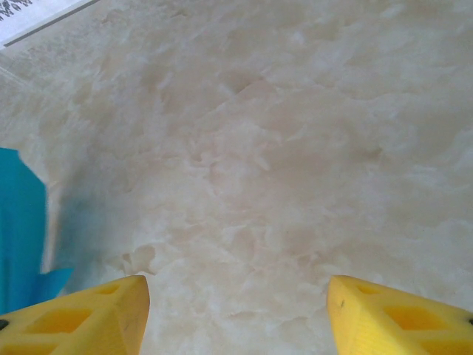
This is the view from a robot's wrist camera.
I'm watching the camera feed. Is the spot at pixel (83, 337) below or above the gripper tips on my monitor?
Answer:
In the camera image, the spot at pixel (83, 337) is below the gripper tips.
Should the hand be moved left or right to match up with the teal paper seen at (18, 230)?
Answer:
Should be left.
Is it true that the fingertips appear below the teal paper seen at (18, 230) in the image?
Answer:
Yes.
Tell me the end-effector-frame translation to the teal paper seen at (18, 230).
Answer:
Go 0.183 m left, 0.070 m down and 0.131 m forward.
